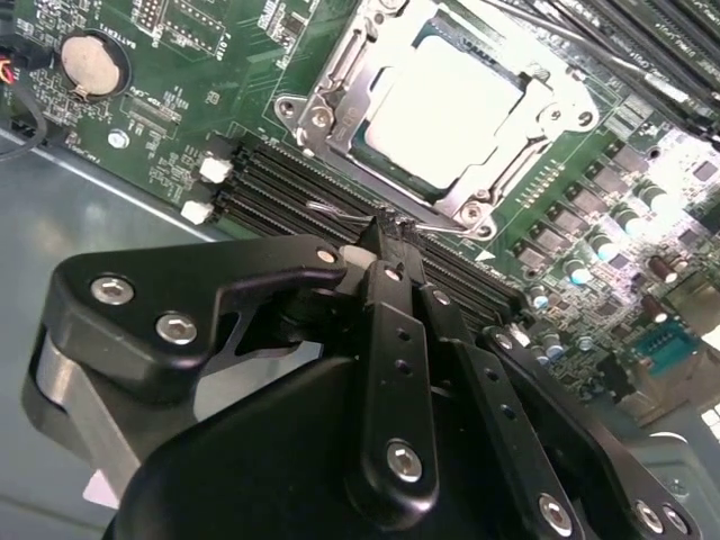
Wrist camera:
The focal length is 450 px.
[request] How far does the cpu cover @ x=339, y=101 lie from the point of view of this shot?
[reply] 15.9 cm
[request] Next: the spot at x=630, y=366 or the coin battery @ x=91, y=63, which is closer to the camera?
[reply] the coin battery @ x=91, y=63
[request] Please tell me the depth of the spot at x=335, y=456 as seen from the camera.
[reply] 6.6 cm
